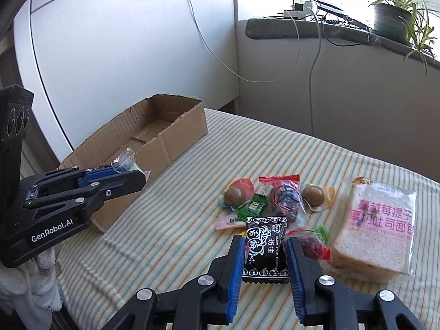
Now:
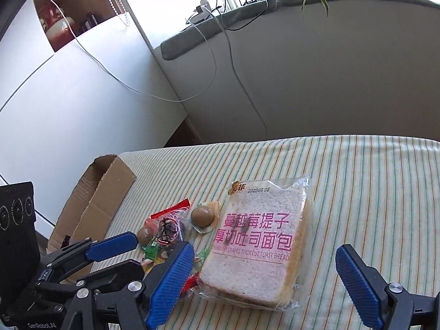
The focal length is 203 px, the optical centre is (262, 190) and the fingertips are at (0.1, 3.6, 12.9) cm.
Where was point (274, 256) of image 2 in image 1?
[406, 237]
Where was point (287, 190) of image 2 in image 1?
[408, 196]
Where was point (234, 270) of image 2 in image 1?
[368, 245]
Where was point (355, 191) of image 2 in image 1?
[423, 212]
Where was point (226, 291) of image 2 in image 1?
[363, 261]
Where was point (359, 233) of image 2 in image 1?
[426, 239]
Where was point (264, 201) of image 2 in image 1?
[392, 198]
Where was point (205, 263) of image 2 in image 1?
[340, 237]
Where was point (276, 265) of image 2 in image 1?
[404, 245]
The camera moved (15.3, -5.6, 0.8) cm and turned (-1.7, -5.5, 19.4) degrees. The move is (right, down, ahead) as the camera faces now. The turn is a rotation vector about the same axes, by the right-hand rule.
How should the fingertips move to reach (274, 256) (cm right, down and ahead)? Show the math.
In image 1: (406, 237)
Lens distortion: too large to triangulate
Depth ≈ 13.9 cm
Right of the camera = (x - centre x) * depth / focal length = (274 - 262) * 13.9 / 203 = 0.8 cm
Down from the camera = (y - centre y) * depth / focal length = (256 - 190) * 13.9 / 203 = 4.5 cm
Offset = (right, down, depth) - fingertips = (0.8, 4.5, 13.9) - (0.1, 3.6, 12.9) = (0.7, 0.9, 1.0) cm
Would closing now pinch that exact spot? maybe
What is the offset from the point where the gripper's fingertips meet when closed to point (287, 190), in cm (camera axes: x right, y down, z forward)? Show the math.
In image 1: (408, 196)
Lens distortion: too large to triangulate
Depth ≈ 16.4 cm
Right of the camera = (x - centre x) * depth / focal length = (287 - 262) * 16.4 / 203 = 2.0 cm
Down from the camera = (y - centre y) * depth / focal length = (190 - 190) * 16.4 / 203 = 0.0 cm
Offset = (right, down, depth) - fingertips = (2.0, 0.0, 16.4) - (0.1, 3.6, 12.9) = (1.9, -3.6, 3.5) cm
Would closing now pinch that exact spot? no
